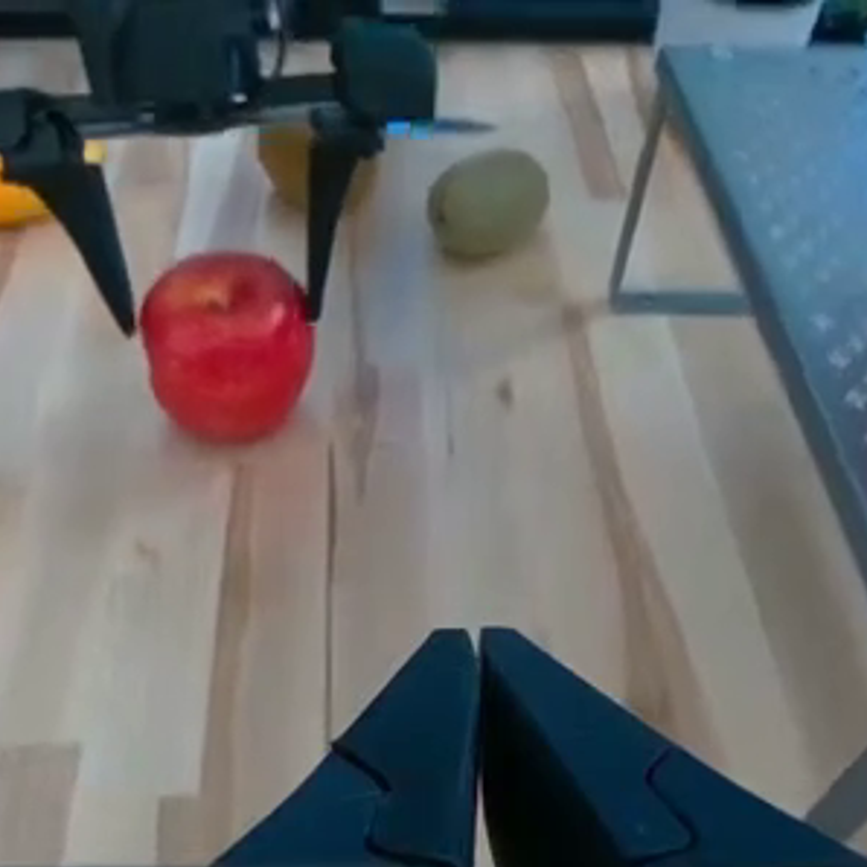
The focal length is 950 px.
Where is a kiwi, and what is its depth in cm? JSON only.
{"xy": [490, 193], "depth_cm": 50.0}
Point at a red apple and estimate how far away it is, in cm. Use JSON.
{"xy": [225, 330], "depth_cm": 38.3}
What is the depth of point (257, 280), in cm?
39.8
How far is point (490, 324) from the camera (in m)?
0.49
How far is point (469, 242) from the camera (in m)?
0.51
